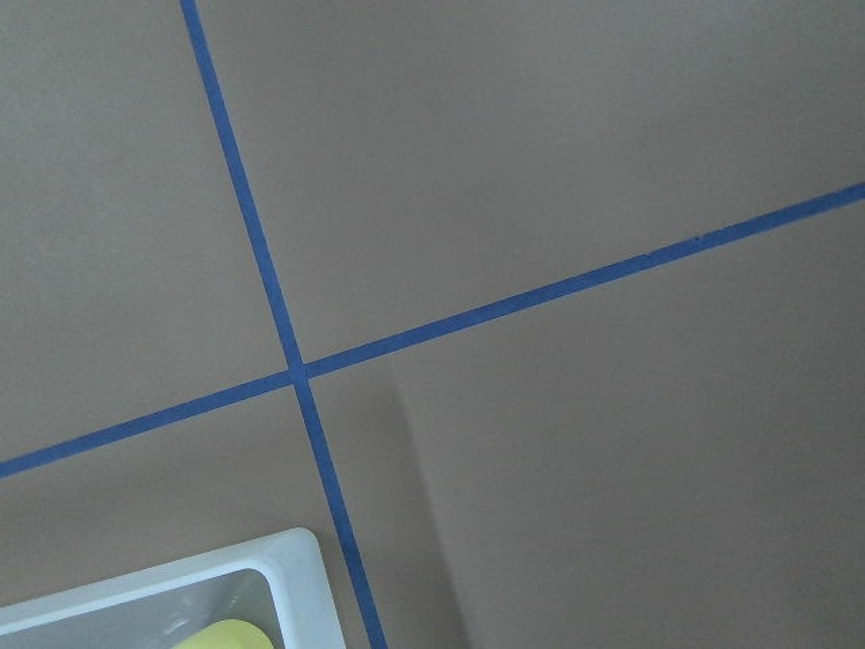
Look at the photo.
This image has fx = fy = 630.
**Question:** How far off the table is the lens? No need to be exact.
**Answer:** approximately 397 mm

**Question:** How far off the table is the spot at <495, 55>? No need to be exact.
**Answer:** approximately 0 mm

